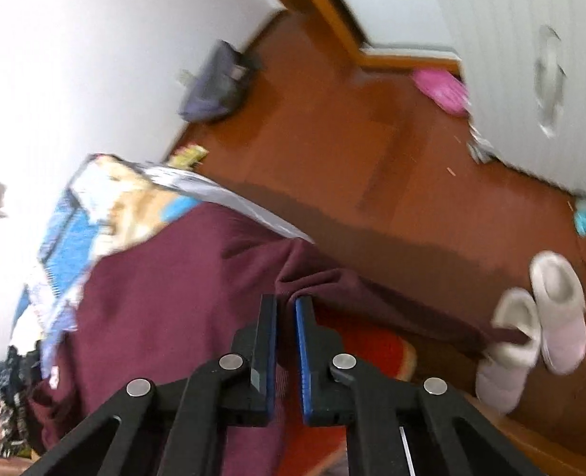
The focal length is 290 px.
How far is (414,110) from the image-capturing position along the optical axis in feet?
2.627

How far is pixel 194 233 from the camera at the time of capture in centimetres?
23.2

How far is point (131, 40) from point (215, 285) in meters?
1.652

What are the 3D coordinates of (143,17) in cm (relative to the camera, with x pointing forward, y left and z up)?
(110.4, 80.3, 120.4)

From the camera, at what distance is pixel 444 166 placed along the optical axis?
0.692 m

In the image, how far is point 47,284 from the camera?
60.1cm

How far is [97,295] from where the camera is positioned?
22.9 cm

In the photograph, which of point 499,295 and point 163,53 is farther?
point 163,53

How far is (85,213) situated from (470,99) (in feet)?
3.086

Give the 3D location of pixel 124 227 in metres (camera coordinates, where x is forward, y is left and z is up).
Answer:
(0.357, 0.232, 0.013)

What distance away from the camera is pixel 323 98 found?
1.052 metres

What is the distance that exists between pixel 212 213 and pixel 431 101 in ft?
2.750

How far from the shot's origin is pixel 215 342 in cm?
15.8

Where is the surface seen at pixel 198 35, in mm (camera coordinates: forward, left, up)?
(1376, 548, 1204)

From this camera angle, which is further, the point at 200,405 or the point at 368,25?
the point at 368,25

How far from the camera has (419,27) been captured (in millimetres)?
659

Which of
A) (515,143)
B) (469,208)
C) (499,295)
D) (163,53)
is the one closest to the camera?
(515,143)

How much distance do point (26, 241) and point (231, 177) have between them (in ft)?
3.999

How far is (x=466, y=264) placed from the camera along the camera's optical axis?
1.925 feet

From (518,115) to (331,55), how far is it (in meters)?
0.988

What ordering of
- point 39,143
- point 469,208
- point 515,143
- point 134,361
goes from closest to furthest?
point 134,361, point 515,143, point 469,208, point 39,143

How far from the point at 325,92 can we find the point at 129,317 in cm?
110.1

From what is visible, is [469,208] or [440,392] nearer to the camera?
[440,392]
